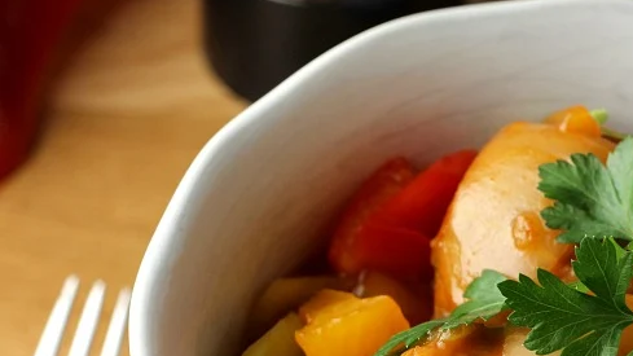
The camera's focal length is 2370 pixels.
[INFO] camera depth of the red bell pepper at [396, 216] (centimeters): 38.0
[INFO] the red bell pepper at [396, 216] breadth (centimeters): 1.8
